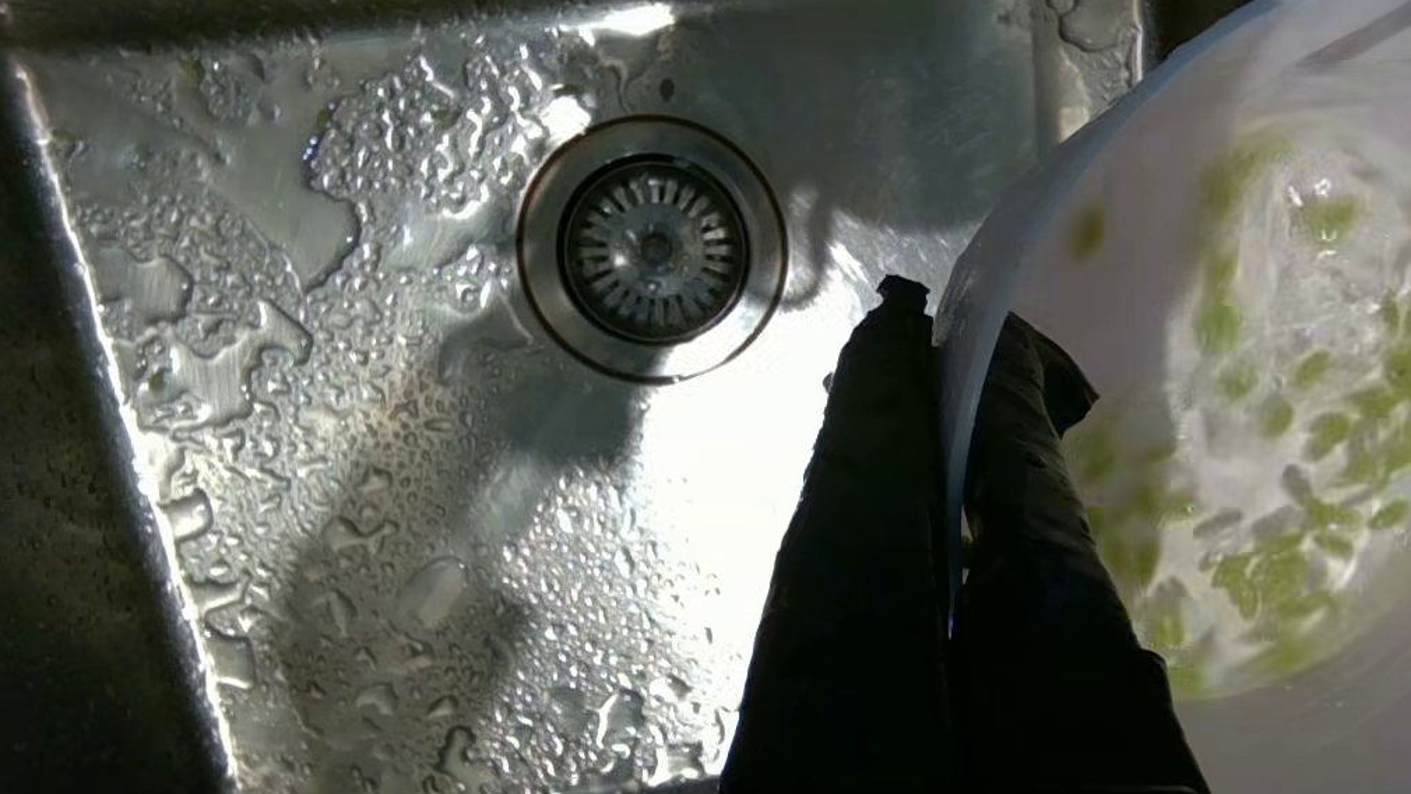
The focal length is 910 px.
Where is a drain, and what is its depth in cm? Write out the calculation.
Pixel: (651, 235)
Edge pixels: (520, 249), (783, 249)
Size in pixels = 783 − 520 = 263 px
Physical size ≈ 11.0 cm
Distance from the camera = focal length × physical size ÷ size in pixels = 910 × 11.0 ÷ 263 = 38.1 cm
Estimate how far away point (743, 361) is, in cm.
40.7
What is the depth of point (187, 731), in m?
0.408
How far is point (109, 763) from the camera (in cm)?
37.6
